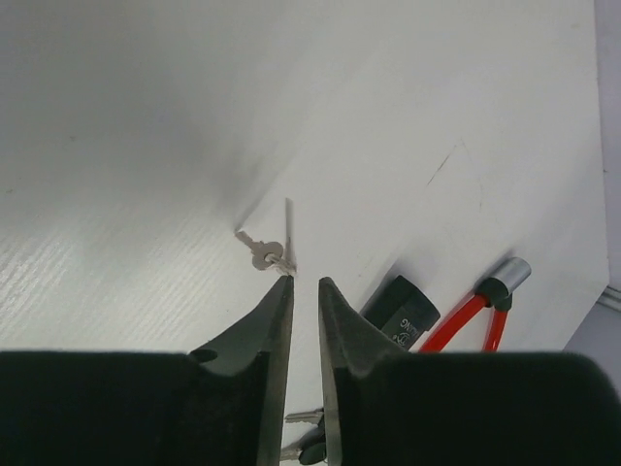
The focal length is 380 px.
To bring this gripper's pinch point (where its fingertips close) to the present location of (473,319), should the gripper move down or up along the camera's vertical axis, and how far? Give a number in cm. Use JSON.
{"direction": "down", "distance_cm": 6.6}

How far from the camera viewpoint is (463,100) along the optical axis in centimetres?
25.3

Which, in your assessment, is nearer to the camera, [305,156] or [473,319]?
[305,156]

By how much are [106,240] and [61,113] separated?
52 mm

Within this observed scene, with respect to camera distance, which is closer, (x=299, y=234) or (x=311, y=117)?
(x=311, y=117)

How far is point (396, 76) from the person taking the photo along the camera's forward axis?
0.697 ft

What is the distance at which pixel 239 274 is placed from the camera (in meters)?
0.20

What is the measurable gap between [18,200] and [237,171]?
3.36 inches

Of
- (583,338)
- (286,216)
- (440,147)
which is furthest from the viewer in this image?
(583,338)

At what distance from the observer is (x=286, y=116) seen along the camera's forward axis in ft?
0.60

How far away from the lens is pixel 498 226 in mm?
347

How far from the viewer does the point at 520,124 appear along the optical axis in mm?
304

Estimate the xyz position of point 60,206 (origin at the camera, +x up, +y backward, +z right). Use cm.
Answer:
(1.2, -14.3, -9.7)

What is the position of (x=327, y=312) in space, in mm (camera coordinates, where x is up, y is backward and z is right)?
(-21, -107, 4)

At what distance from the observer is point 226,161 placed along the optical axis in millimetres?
175

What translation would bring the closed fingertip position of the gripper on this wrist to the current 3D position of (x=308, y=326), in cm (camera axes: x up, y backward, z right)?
(-4.0, -10.0, 0.1)

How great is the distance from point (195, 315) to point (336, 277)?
0.09m

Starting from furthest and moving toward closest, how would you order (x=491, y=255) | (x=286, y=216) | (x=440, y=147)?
(x=491, y=255), (x=440, y=147), (x=286, y=216)

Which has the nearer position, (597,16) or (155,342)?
(155,342)

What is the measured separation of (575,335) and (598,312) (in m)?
0.06

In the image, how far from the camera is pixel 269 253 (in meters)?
0.21

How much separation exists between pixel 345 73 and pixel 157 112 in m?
0.10

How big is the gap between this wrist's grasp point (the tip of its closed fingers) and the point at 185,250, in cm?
6.6

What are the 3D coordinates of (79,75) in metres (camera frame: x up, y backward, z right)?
(0.057, -0.131, -0.082)

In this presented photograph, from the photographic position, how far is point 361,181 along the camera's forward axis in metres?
0.23

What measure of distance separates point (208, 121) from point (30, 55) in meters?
0.06

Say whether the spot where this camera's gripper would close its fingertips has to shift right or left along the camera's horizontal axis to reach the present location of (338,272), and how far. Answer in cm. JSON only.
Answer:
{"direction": "right", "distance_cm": 2.0}
